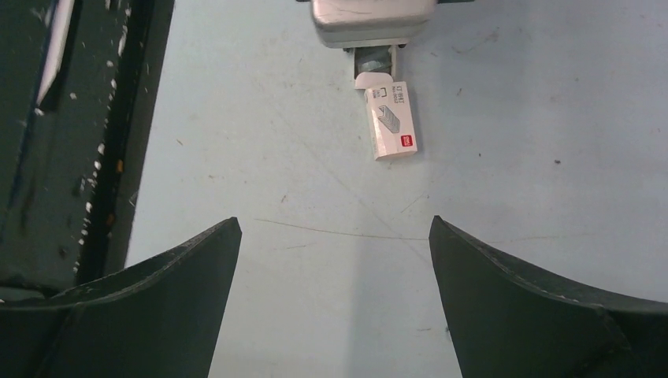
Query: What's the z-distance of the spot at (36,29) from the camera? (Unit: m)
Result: roughly 0.273 metres
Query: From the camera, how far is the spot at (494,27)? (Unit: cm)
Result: roughly 27.9 centimetres
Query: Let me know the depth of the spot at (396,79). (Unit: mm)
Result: roughly 274 millimetres
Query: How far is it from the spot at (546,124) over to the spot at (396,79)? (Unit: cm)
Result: roughly 12.5 centimetres
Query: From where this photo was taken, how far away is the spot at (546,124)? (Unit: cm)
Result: roughly 27.0 centimetres
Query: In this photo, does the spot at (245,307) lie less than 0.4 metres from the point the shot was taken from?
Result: yes
